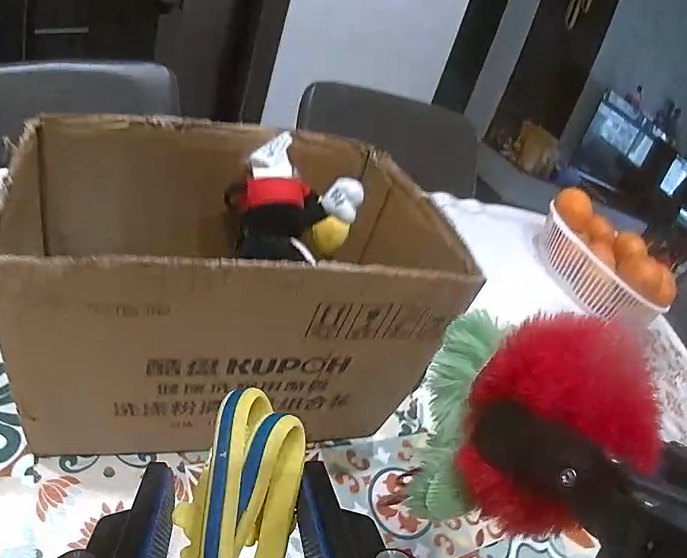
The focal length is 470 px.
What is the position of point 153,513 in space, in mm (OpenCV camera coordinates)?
(-38, 48, 81)

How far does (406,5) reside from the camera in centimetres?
131.7

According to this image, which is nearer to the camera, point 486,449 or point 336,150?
point 486,449

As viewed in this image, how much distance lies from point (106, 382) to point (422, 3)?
1.54 meters

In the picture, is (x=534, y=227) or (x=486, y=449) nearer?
(x=486, y=449)

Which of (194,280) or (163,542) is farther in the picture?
(194,280)

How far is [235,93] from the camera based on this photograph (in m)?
1.39

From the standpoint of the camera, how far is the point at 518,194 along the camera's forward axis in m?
2.61

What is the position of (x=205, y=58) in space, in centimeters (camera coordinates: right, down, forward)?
(-41.8, -76.3, 141.8)

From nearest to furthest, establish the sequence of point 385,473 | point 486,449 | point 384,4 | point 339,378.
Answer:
point 486,449
point 339,378
point 385,473
point 384,4

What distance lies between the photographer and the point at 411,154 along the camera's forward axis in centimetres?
75.3

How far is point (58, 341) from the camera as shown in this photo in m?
0.17

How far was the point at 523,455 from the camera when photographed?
4.75 inches

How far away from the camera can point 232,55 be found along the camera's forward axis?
141.1cm

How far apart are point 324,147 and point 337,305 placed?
6.02 inches

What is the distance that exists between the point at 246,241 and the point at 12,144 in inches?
15.08

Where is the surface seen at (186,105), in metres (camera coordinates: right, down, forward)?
(-0.512, -0.627, 1.501)

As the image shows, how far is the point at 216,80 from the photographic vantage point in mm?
1484

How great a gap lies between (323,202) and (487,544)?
0.26 metres

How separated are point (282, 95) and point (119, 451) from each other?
1.33m

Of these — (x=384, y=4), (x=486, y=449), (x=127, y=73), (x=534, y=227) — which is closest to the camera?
(x=486, y=449)

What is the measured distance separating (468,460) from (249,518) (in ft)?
0.24

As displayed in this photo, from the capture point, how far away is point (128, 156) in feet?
0.88
